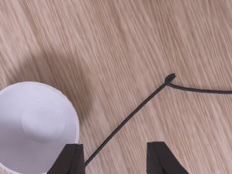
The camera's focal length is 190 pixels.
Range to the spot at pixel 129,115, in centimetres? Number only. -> 24.0
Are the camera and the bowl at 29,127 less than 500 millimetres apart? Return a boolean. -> True
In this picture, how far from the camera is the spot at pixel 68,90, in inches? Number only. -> 9.4
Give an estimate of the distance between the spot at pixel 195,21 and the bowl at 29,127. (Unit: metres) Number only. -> 0.244
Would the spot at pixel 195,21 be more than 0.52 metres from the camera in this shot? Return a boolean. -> False
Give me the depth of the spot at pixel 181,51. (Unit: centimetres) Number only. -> 24.2
